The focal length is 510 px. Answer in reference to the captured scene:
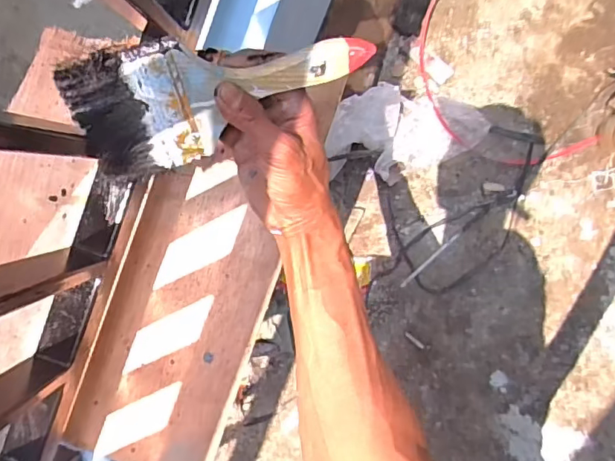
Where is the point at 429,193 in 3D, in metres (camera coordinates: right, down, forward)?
(0.229, -0.069, 0.957)

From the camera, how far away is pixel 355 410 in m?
0.345

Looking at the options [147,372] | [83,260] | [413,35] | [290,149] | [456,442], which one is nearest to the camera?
[290,149]

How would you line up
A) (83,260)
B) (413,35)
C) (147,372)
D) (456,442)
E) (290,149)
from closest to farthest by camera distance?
(290,149) → (83,260) → (147,372) → (413,35) → (456,442)

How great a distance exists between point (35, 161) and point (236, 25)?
0.798 ft

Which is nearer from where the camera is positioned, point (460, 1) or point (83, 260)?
point (83, 260)

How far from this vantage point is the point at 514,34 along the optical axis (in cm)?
92.3

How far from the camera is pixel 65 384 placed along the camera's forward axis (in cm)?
43.0

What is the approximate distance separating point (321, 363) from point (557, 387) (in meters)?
0.807

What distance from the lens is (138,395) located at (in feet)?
1.717

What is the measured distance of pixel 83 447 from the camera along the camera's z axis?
0.531 metres

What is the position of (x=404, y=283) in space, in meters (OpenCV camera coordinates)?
(0.186, 0.102, 0.980)

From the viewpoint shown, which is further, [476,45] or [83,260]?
[476,45]

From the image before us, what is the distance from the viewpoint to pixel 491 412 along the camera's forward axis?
0.995 metres

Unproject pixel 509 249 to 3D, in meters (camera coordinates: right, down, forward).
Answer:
(0.377, 0.035, 0.953)

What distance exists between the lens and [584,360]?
0.968m

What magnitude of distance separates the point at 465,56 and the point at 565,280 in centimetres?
45.8

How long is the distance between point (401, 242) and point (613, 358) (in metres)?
0.456

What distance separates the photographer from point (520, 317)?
968 mm

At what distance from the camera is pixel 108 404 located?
526mm

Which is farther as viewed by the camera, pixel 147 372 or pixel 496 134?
pixel 496 134

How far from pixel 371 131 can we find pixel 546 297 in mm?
471

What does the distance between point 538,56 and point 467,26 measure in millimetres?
140
